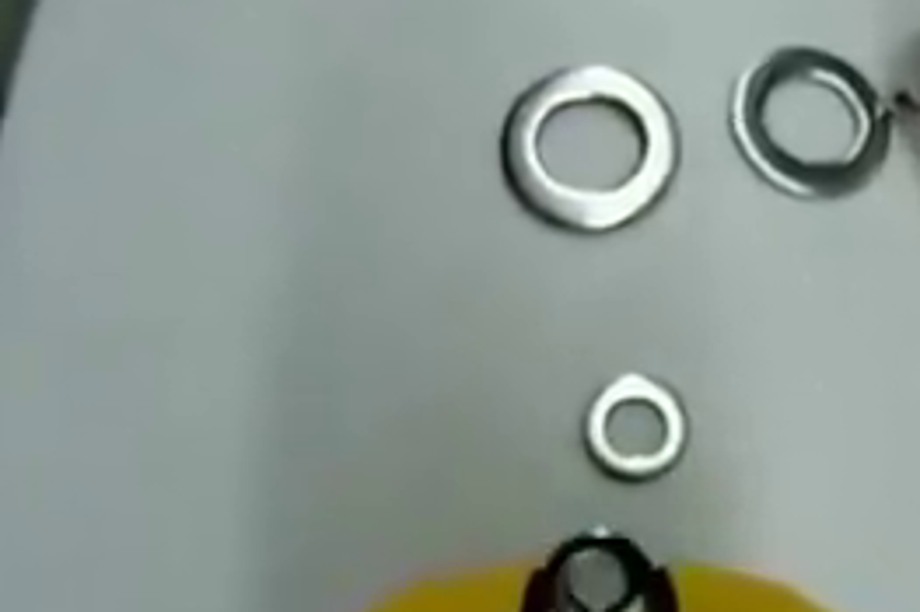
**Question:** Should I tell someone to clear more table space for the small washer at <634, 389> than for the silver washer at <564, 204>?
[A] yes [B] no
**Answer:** B

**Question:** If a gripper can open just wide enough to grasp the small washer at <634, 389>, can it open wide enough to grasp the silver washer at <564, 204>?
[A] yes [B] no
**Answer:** B

